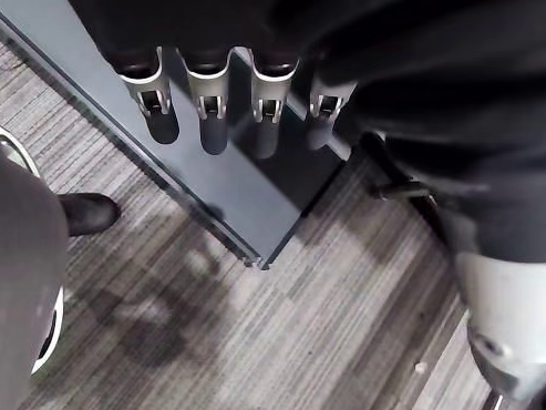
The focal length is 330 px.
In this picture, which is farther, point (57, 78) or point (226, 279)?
point (226, 279)

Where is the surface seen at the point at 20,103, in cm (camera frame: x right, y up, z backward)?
(-40.5, 16.2, -53.2)

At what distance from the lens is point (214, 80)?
128mm

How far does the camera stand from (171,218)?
24.02 inches

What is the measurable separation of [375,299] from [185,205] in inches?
18.69

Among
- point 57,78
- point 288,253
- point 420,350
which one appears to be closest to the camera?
point 57,78

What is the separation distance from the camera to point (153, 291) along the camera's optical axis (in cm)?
58.2

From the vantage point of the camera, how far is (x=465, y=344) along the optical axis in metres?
0.866

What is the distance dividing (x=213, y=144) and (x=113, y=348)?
52.5 centimetres

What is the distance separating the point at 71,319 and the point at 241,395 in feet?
1.108

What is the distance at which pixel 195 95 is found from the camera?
140 millimetres

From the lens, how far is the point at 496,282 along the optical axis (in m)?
0.093

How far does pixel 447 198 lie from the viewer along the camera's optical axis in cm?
8.1

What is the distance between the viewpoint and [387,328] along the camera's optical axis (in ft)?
2.538

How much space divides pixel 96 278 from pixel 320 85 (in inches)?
21.95

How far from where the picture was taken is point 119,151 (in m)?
0.586

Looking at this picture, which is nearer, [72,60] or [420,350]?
[72,60]

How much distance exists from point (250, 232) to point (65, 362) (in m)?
0.371

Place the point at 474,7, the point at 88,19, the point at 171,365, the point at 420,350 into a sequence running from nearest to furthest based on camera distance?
1. the point at 474,7
2. the point at 88,19
3. the point at 171,365
4. the point at 420,350

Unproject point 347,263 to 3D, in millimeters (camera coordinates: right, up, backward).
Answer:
(163, -129, -748)

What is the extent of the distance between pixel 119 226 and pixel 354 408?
618 mm

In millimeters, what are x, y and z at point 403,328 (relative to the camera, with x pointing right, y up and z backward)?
(305, -290, -793)

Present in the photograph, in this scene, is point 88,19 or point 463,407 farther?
point 463,407
